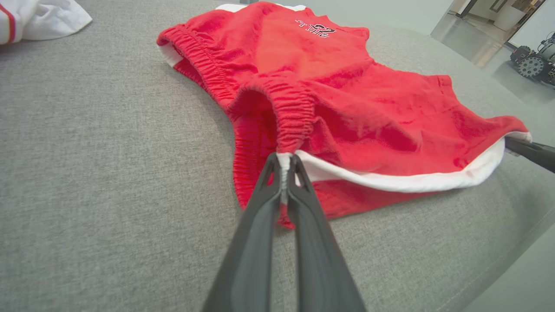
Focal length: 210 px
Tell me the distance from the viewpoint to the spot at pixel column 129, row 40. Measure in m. 0.189 m
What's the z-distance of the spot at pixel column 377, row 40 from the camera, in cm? 36.5 cm
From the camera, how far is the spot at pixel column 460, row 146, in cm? 20.4 cm
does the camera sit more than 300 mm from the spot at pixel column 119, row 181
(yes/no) No
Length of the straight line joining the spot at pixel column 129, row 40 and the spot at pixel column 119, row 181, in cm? 14.7 cm
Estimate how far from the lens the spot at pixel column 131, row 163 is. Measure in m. 0.122 m
